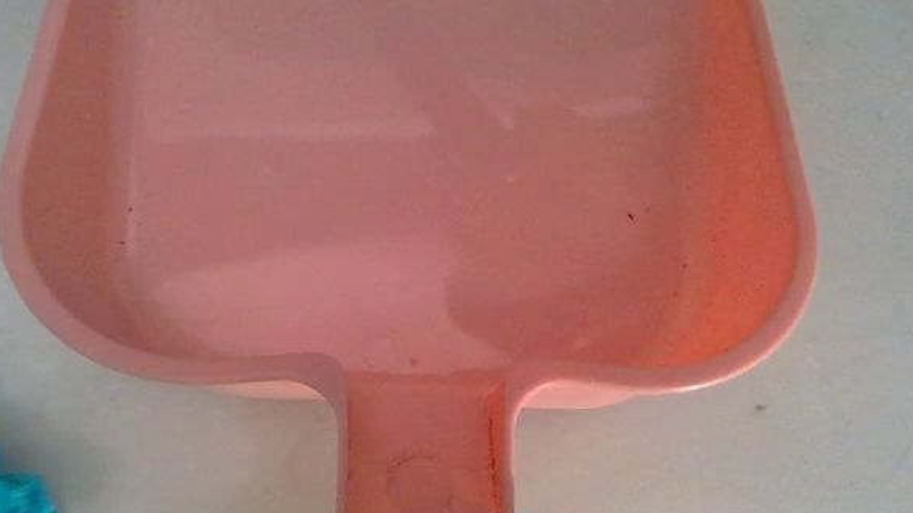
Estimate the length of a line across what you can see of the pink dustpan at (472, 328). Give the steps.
Actual span ≈ 11.4 cm
Edge pixels: (49, 328), (792, 328)
Apparent span = 792 - 49 = 743 px
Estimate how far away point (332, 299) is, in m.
0.134
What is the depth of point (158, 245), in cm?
13.0
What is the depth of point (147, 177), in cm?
13.3
